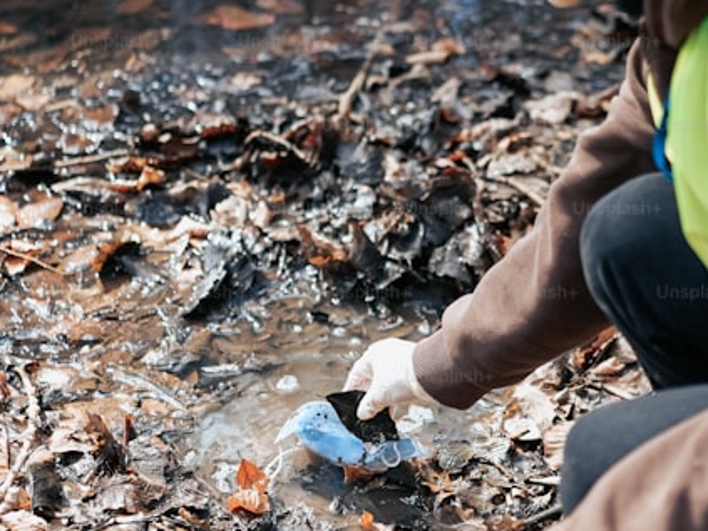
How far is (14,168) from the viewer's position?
3.51 metres

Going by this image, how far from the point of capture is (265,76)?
400 cm

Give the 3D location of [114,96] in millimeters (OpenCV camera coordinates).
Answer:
(-627, -448, 3903)

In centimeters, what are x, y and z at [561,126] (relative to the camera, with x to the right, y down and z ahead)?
(52, -35, 360)

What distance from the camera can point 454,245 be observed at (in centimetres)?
313

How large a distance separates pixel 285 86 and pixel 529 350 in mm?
1838

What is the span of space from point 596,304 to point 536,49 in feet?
6.83

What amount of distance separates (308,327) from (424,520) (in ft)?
1.98

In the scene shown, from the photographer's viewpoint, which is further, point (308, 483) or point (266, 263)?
point (266, 263)

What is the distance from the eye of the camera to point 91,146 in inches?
145

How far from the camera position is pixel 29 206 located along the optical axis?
11.2 feet

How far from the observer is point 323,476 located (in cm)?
265

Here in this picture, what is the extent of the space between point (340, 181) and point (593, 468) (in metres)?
1.73

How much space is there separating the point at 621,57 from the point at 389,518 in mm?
1953

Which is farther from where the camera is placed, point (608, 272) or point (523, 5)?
point (523, 5)

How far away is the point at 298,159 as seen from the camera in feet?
11.5

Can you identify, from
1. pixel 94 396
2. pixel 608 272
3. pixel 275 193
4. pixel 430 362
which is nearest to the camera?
pixel 608 272

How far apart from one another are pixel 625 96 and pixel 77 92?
2.16 meters

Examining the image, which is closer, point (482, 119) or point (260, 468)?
point (260, 468)

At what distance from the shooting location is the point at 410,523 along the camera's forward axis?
2550 mm

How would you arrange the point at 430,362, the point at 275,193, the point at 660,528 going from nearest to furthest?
the point at 660,528 < the point at 430,362 < the point at 275,193

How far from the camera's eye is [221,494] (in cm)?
261

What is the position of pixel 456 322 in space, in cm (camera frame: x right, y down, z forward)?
(17, 9, 237)
